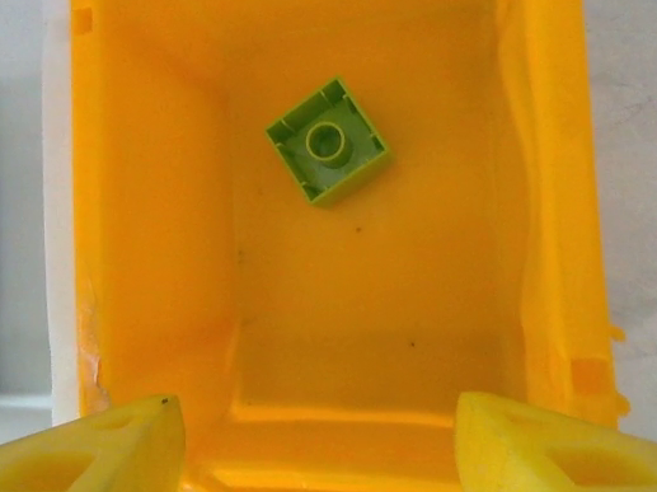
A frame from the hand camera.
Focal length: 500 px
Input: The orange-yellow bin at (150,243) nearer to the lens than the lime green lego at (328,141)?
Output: Yes
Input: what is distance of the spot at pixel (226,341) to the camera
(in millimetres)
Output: The estimated depth of the spot at pixel (226,341) from the camera is 185 millimetres.
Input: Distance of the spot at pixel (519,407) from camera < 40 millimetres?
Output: No
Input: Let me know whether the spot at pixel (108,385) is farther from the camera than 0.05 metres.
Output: Yes
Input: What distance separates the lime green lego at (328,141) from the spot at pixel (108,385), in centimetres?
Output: The estimated distance from the spot at pixel (108,385) to the lime green lego at (328,141) is 10.3 centimetres.
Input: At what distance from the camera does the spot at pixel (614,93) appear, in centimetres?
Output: The estimated depth of the spot at pixel (614,93) from the camera is 16.8 centimetres.
